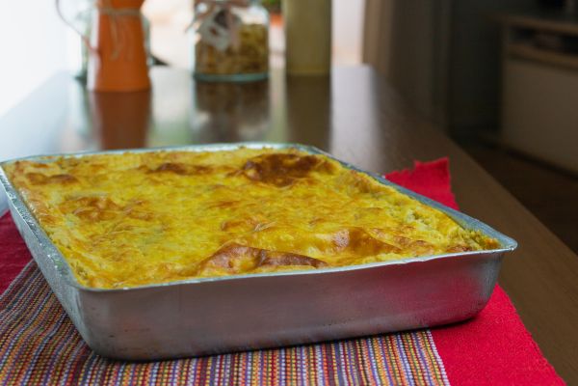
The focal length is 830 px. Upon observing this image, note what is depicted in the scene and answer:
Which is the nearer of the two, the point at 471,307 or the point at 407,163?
the point at 471,307

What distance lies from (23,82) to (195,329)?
2194mm

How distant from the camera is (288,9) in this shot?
2.10m

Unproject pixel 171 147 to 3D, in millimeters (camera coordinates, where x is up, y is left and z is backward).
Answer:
(61, 156, -1104)

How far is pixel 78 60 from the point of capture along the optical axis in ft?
6.73

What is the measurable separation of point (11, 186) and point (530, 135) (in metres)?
3.20

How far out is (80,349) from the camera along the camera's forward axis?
0.66 meters

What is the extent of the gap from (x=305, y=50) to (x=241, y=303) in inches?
62.8

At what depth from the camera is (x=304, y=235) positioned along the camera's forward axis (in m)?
0.73

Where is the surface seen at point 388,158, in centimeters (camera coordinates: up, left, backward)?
(5, -16, -133)

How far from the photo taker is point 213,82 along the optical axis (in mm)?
2047

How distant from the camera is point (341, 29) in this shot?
418 centimetres

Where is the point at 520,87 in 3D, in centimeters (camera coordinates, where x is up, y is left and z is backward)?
(48, -106, -378)

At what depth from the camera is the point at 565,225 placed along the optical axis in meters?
3.05

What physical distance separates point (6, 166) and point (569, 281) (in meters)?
0.63

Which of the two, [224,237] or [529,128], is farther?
[529,128]

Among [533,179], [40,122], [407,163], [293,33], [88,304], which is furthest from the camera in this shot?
[533,179]

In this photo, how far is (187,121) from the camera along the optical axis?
5.36ft

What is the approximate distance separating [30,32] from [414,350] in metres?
2.34

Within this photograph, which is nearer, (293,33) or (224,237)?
(224,237)

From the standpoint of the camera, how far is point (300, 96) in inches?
74.9

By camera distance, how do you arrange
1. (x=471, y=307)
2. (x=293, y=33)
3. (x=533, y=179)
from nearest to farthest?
(x=471, y=307) → (x=293, y=33) → (x=533, y=179)

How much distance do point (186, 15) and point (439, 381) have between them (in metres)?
4.02
